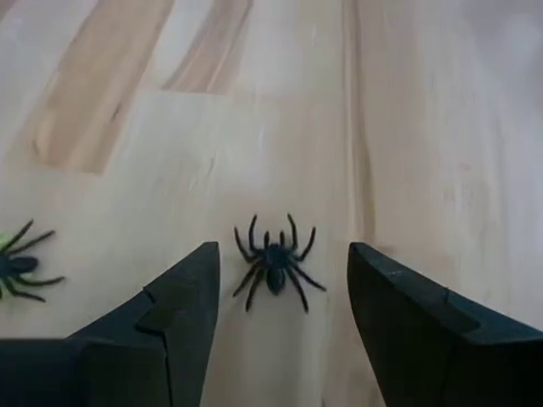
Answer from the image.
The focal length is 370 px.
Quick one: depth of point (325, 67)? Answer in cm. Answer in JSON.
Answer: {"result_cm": 17.4}
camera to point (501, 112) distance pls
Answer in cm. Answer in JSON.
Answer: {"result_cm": 16.2}
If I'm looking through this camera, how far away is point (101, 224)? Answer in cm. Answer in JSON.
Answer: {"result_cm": 12.8}
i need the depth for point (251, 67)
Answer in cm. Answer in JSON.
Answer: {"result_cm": 17.2}
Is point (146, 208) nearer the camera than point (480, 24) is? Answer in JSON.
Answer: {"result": true}
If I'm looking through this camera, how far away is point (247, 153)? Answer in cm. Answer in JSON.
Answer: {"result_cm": 14.6}
